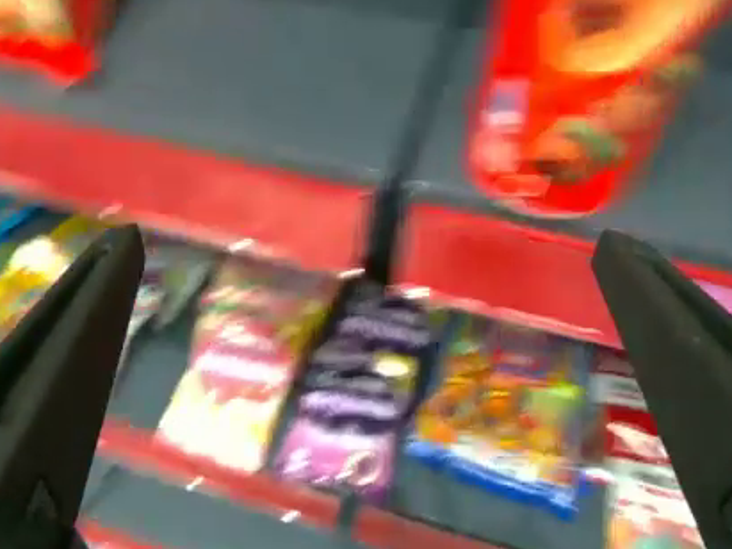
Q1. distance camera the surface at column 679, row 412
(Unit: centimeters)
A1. Close to 10.3 cm.

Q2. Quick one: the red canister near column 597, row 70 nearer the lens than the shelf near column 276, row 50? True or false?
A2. True

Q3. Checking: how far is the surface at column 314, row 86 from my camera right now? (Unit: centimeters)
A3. The camera is 28.7 cm from the surface at column 314, row 86.

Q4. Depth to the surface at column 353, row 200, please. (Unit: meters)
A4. Estimated at 0.246 m.

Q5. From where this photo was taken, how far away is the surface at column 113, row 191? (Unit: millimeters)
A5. About 274 mm.

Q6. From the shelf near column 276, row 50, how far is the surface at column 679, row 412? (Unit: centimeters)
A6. ~26.6 cm

